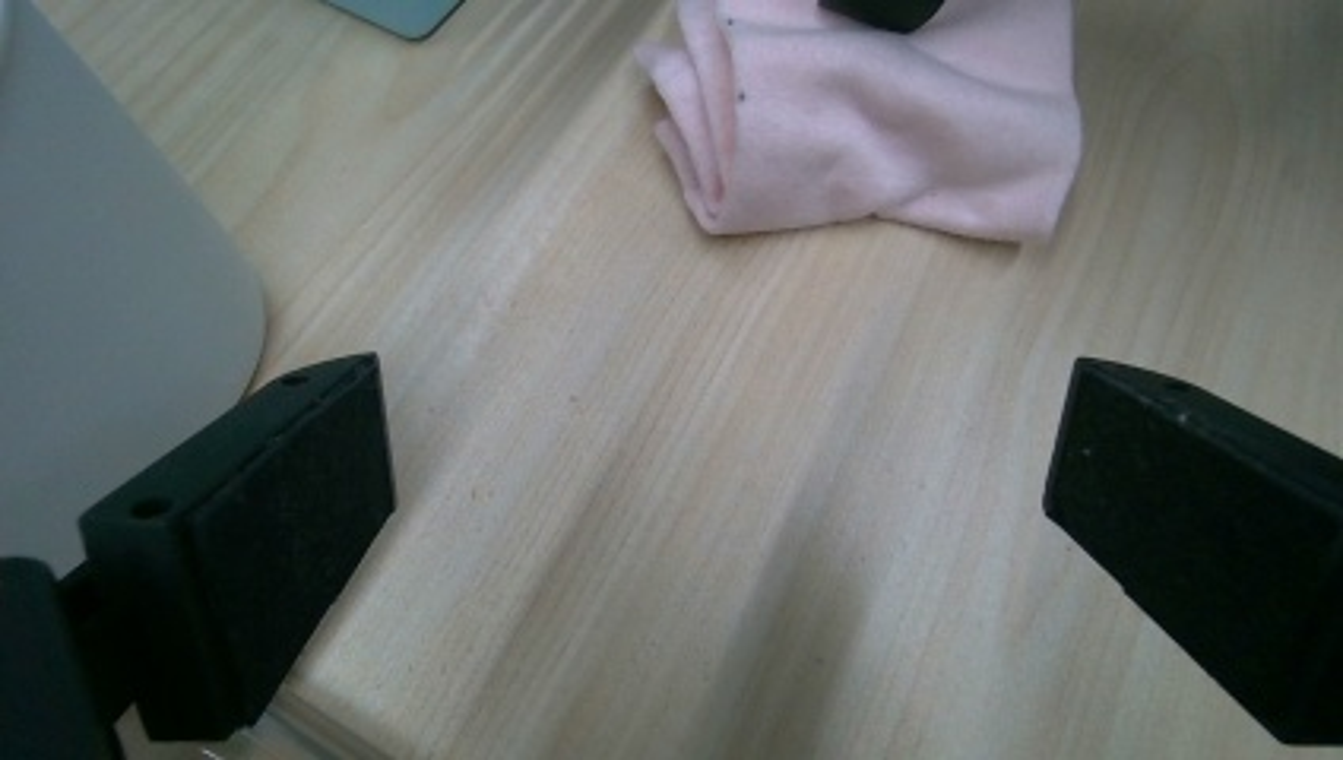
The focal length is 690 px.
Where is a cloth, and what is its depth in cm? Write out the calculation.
Location: (888, 128)
Edge pixels: (657, 121), (1078, 121)
Size in pixels = 1078 - 657 = 421 px
True size ~ 9.8 cm
Distance = focal length * true size / size in pixels = 690 * 9.8 / 421 = 16.1 cm
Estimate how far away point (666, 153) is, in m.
0.171
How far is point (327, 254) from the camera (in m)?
0.156
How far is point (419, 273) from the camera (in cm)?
15.5
